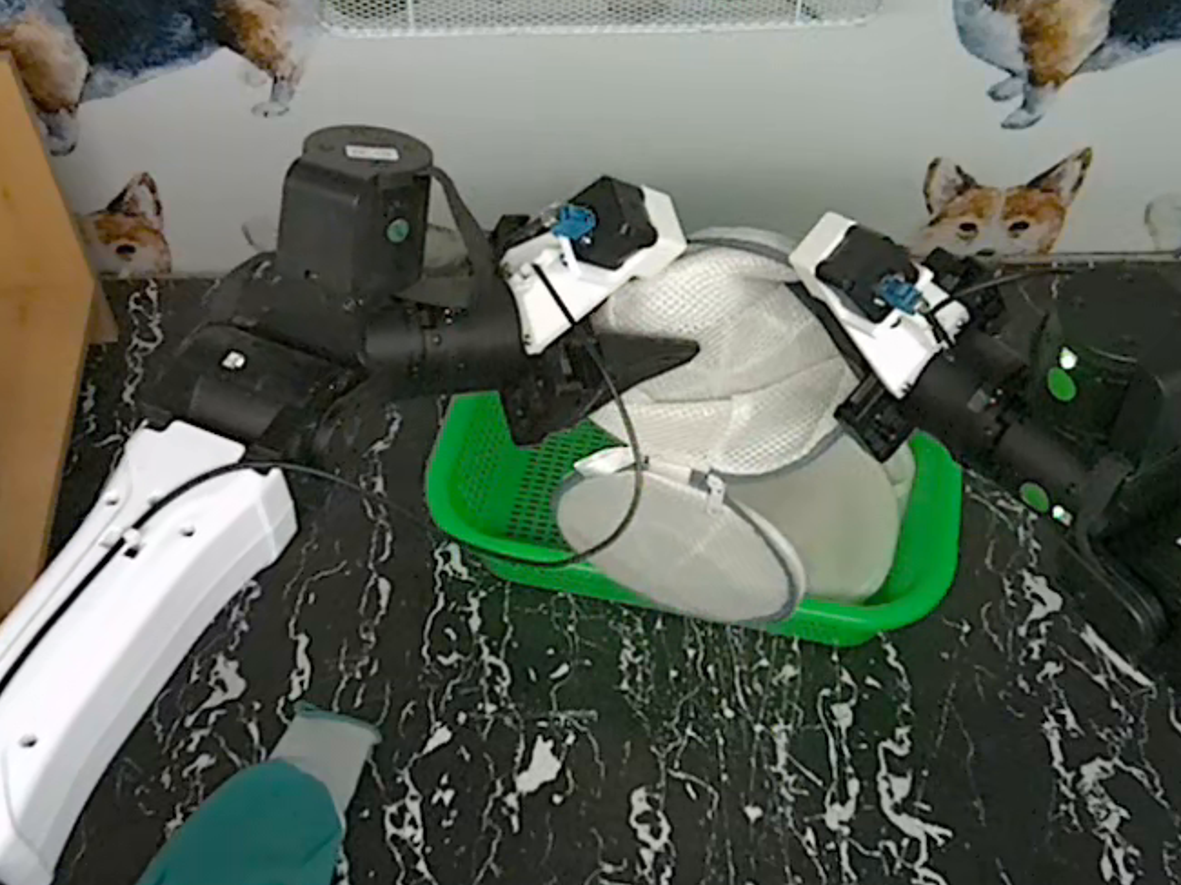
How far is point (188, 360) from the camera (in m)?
0.565
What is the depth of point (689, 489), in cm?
75.7
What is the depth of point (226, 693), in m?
0.980
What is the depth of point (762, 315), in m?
0.726
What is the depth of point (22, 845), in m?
0.443
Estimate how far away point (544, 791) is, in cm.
92.7
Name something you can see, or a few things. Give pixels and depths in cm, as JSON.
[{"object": "green work glove", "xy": [253, 835], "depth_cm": 91.1}]
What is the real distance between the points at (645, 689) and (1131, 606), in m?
0.469
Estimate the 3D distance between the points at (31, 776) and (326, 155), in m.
0.275
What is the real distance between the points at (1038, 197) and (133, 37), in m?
0.799
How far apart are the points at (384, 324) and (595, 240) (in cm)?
10.6
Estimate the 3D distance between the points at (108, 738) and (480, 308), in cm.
25.6
